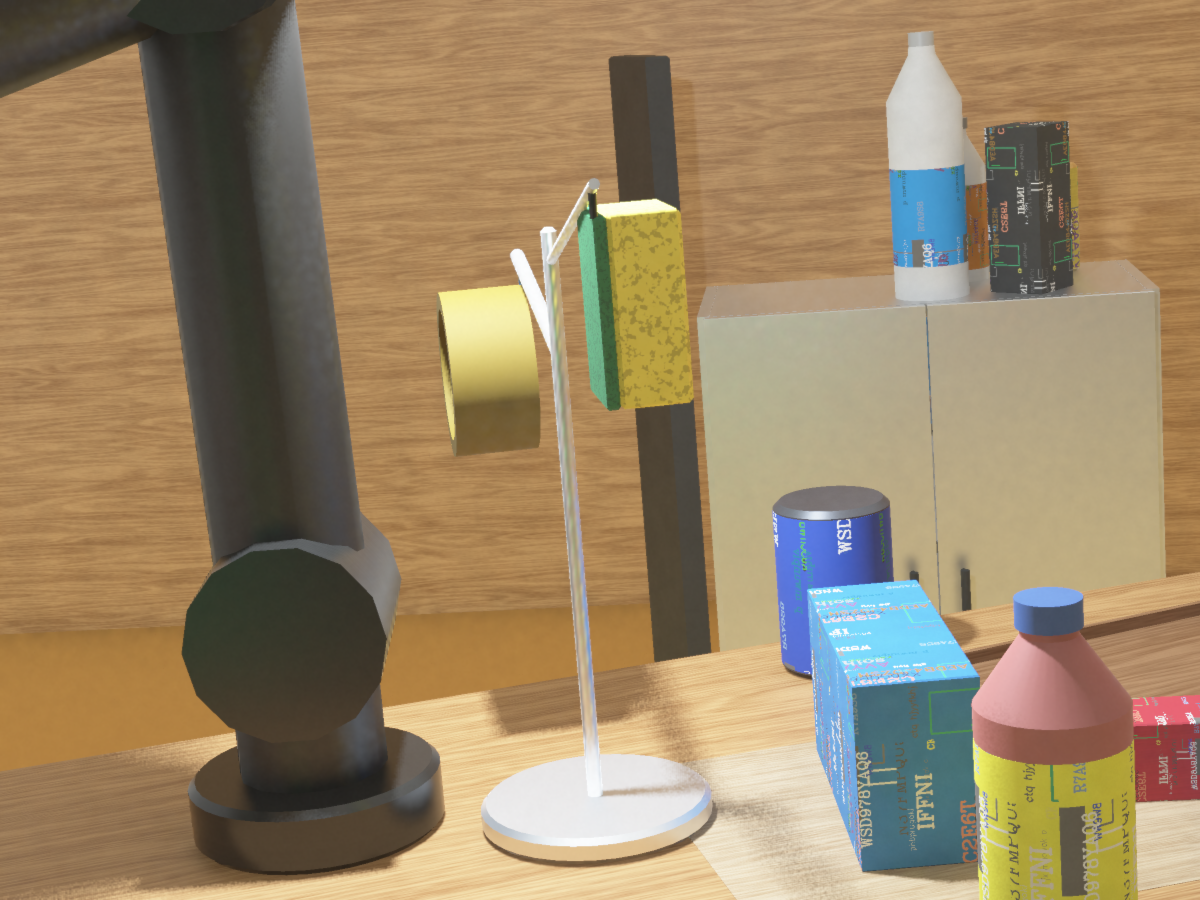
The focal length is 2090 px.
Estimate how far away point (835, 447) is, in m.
2.48
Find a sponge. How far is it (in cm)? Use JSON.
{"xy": [635, 305], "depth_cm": 90.4}
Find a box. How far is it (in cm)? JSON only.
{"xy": [894, 724], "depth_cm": 101.2}
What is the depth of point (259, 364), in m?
1.05
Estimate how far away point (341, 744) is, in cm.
109.8
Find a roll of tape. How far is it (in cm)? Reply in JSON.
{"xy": [488, 370], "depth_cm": 116.1}
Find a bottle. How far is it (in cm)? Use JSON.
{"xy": [1054, 763], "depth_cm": 89.3}
